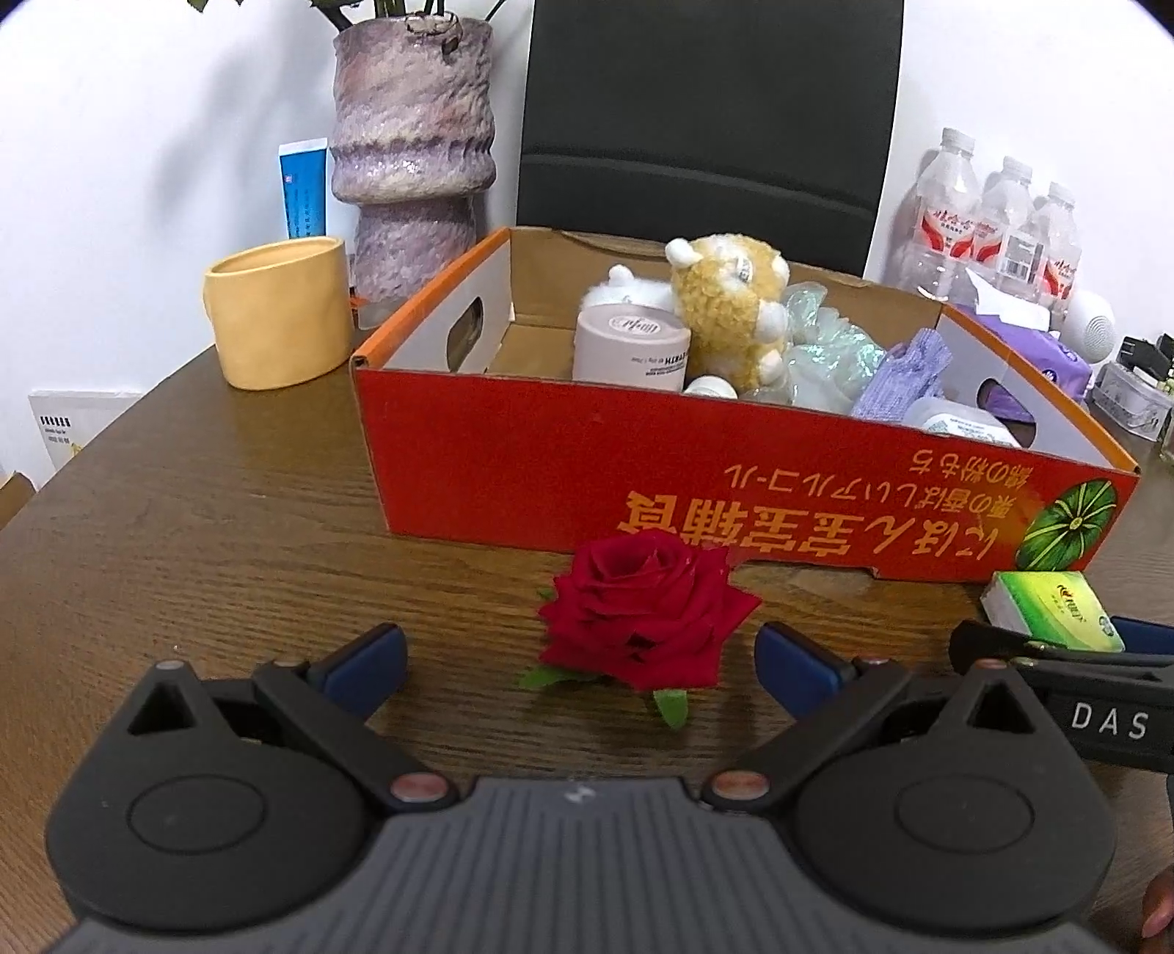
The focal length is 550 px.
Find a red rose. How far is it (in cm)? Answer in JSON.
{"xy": [646, 613], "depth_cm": 14.0}
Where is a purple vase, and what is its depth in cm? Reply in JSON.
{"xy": [412, 155], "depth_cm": 32.3}
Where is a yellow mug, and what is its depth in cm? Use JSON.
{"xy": [279, 323], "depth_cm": 27.3}
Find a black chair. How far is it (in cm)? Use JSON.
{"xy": [712, 118], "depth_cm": 29.3}
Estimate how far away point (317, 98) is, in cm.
38.6
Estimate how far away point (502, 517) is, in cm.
18.7
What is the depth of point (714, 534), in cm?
18.5
